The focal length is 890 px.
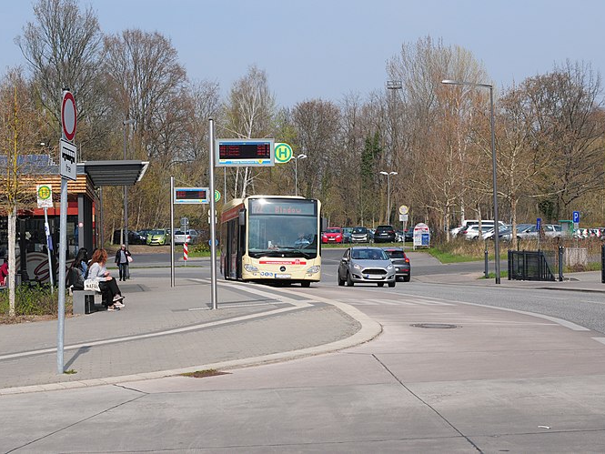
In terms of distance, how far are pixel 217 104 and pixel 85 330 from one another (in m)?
65.2

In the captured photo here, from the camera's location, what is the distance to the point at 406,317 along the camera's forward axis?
56.0 feet

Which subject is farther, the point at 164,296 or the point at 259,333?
the point at 164,296

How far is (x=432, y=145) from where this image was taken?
70945mm

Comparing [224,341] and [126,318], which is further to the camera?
[126,318]

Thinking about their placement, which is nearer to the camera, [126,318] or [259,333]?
[259,333]

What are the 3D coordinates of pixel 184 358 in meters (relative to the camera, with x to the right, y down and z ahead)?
(-1.52, 1.70, 11.51)

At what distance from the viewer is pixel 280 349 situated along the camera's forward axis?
12.2m

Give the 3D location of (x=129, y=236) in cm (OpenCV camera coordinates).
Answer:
(-1451, 76, 7503)

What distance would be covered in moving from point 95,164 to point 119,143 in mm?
45636

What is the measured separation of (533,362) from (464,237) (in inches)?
2044

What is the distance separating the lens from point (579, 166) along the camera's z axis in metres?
66.1

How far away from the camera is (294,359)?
37.9ft

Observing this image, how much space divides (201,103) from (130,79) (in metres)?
8.81

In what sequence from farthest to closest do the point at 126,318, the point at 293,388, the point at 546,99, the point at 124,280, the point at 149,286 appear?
the point at 546,99, the point at 124,280, the point at 149,286, the point at 126,318, the point at 293,388

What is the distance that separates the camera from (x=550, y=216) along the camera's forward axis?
239 ft

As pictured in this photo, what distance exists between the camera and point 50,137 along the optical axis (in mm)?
47194

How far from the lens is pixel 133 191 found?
6817 cm

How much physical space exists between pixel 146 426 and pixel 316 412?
5.06 ft

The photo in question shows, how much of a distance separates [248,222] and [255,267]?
1503 mm

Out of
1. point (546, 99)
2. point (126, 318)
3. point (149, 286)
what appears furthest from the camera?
point (546, 99)

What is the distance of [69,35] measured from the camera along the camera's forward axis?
2331 inches

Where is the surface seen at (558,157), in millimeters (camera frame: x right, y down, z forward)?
(18569, -5022, 65124)
